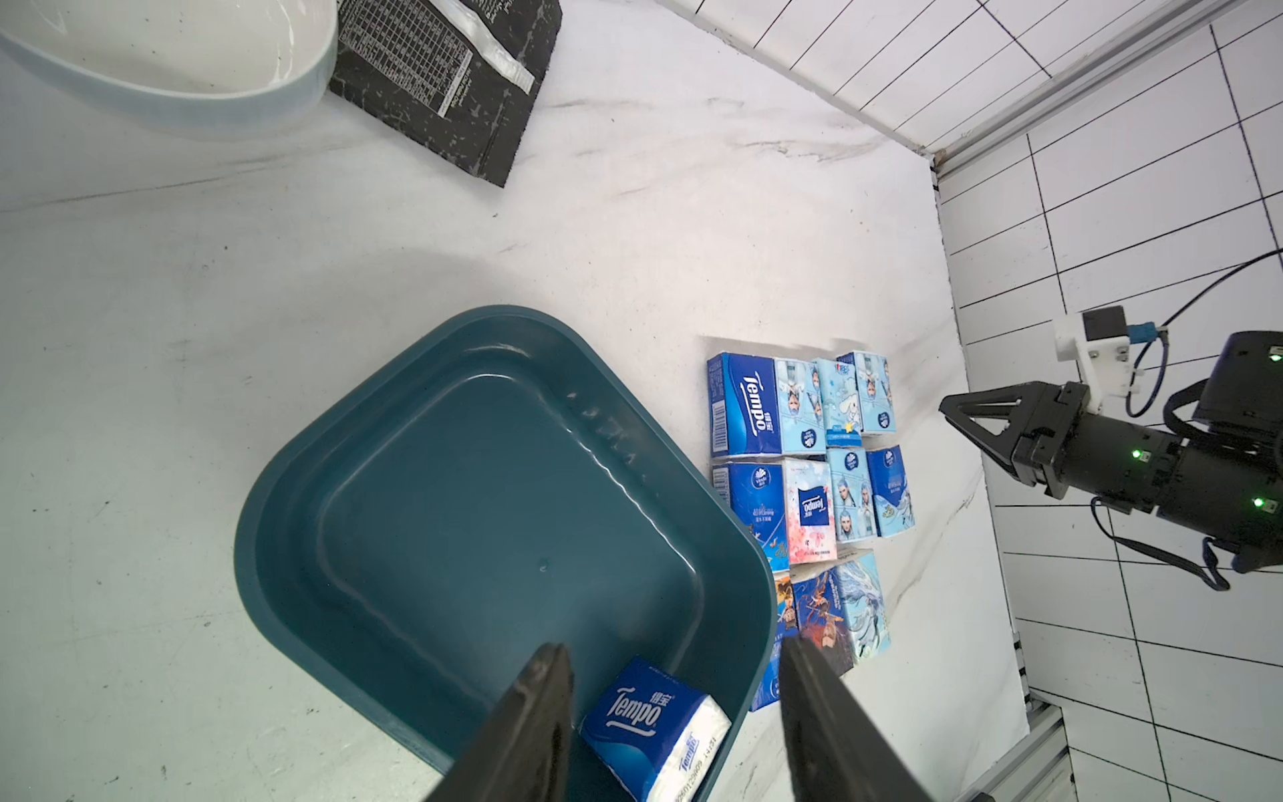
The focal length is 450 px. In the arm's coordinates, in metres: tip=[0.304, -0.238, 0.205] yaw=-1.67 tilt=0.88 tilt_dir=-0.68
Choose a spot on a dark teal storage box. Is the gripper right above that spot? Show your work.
Dark teal storage box: at (486, 499)
Going straight down, the gripper lands at: (476, 573)
Error right in the image ≈ 0.001 m
Error up in the image ≈ 0.036 m
Image right, in the arm's axes = (cos(yaw), sin(yaw)) = (cos(-1.67), sin(-1.67)) = (-0.099, -0.995)
Image up, in the arm's axes = (-sin(yaw), cos(yaw)) = (0.995, -0.099)
Move = error right × image right + error up × image up = 0.001 × (-0.099, -0.995) + 0.036 × (0.995, -0.099) = (0.036, -0.005) m
Goal = tip + move = (0.304, -0.238) + (0.036, -0.005) = (0.340, -0.243) m
Length of the move = √(0.036² + (-0.005)²) = 0.036 m
Lined up (within 0.02 m)? 0.036 ≥ 0.02, so no
